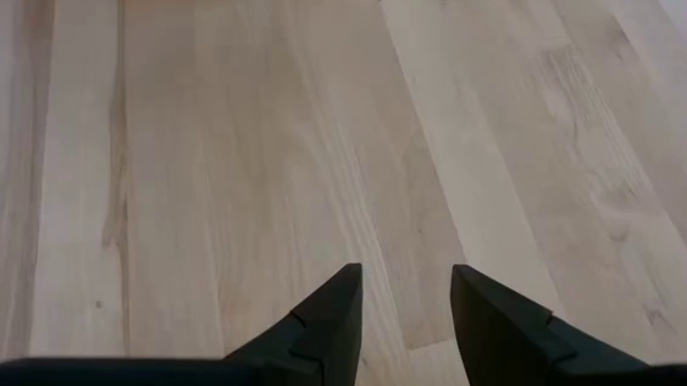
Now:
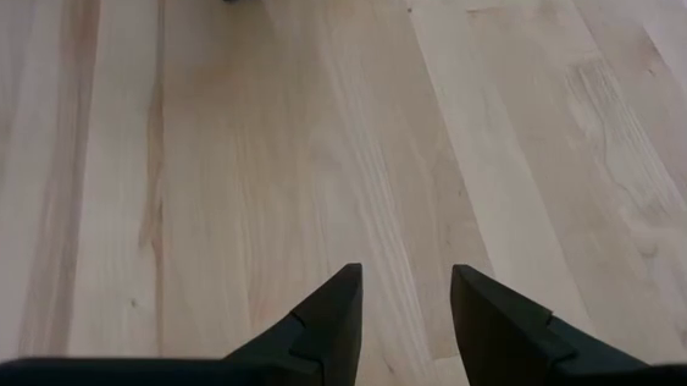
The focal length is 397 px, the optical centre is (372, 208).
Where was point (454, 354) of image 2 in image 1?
[425, 345]
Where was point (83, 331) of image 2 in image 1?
[45, 334]
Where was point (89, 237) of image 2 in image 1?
[50, 238]
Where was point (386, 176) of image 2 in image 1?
[357, 167]
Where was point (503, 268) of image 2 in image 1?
[476, 256]
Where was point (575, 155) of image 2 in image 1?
[546, 142]
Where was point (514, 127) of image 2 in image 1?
[485, 115]
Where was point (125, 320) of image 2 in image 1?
[89, 323]
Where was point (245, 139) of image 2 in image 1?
[212, 133]
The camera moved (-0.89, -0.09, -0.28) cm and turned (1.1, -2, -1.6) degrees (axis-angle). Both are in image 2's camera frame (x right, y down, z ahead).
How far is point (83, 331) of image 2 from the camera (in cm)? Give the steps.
In image 1: (45, 334)
Lens distortion: small
Corrected for the turn = (45, 334) rotated by (-1.1, 2, 1.6) degrees = (62, 330)
Parallax in x = 62 − 83 = -21 px
Pixels from centre = 62 − 372 = -310 px
Depth = (focal length × move right − pixels from centre × move ahead) / parallax = (397 × (-0.89) − (-310) × (-0.28)) / (-21) = (-353.33 − 86.8) / (-21) = -440.13 / (-21) = 21.0 cm
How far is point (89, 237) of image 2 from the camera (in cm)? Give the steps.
In image 1: (50, 238)
Lens distortion: small
Corrected for the turn = (50, 238) rotated by (-1.1, 2, 1.6) degrees = (71, 236)
Parallax in x = 71 − 89 = -18 px
Pixels from centre = 71 − 372 = -301 px
Depth = (focal length × move right − pixels from centre × move ahead) / parallax = (397 × (-0.89) − (-301) × (-0.28)) / (-18) = (-353.33 − 84.28) / (-18) = -437.61 / (-18) = 24.3 cm
